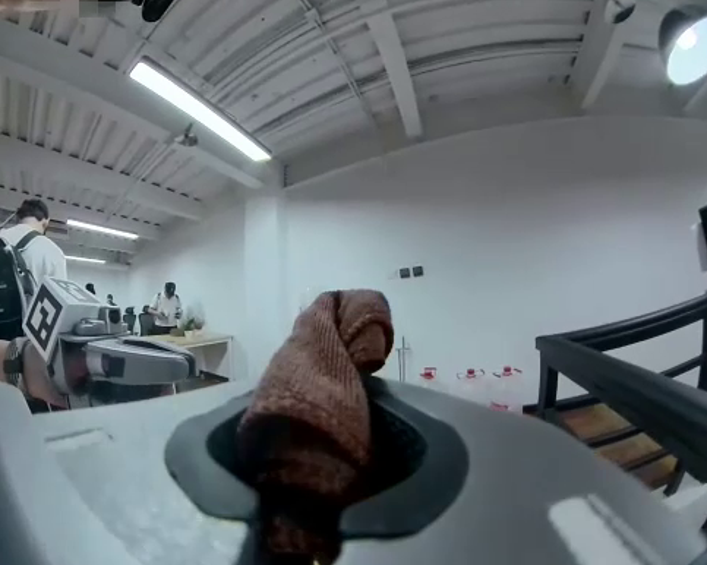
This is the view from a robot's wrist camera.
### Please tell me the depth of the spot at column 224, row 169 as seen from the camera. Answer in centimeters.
179.0

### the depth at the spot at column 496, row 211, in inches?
61.5

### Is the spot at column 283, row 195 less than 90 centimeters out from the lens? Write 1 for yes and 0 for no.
0

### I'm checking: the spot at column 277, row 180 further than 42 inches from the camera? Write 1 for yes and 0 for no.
1

